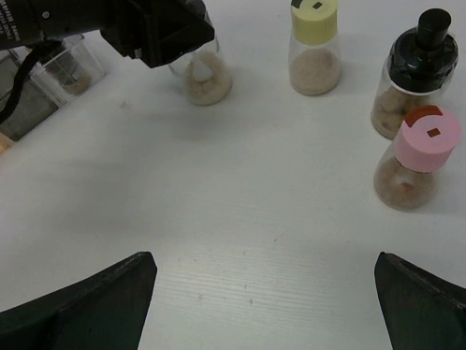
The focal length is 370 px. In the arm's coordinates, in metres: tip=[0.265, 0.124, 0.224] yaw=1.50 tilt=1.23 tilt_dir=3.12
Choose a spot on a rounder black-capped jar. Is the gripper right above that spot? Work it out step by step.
Rounder black-capped jar: pixel (415, 74)
Spot straight below the gripper: (295, 314)
Gap right in the image ~ 0.117 m
Gap up in the image ~ 0.192 m
Image right, in the arm's axes = (cos(yaw), sin(yaw)) = (cos(1.50), sin(1.50)) = (0.071, 0.997)
Image up, in the arm's axes = (-sin(yaw), cos(yaw)) = (-0.997, 0.071)
Move = gap right * image right + gap up * image up = 0.117 * (0.071, 0.997) + 0.192 * (-0.997, 0.071) = (-0.183, 0.130) m
Target = tip + move = (0.265, 0.124) + (-0.183, 0.130) = (0.082, 0.254) m
Length of the move = sqrt((-0.183)**2 + 0.130**2) = 0.224 m
Lined up (within 0.02 m)? 0.224 >= 0.02, so no
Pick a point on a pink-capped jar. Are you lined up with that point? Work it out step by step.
Pink-capped jar: pixel (415, 158)
Spot straight below the gripper: (295, 314)
Gap right in the image ~ 0.107 m
Gap up in the image ~ 0.113 m
Image right, in the arm's axes = (cos(yaw), sin(yaw)) = (cos(1.50), sin(1.50)) = (0.071, 0.997)
Image up, in the arm's axes = (-sin(yaw), cos(yaw)) = (-0.997, 0.071)
Move = gap right * image right + gap up * image up = 0.107 * (0.071, 0.997) + 0.113 * (-0.997, 0.071) = (-0.105, 0.115) m
Target = tip + move = (0.265, 0.124) + (-0.105, 0.115) = (0.160, 0.239) m
Length of the move = sqrt((-0.105)**2 + 0.115**2) = 0.156 m
Lined up (within 0.02 m)? 0.156 >= 0.02, so no
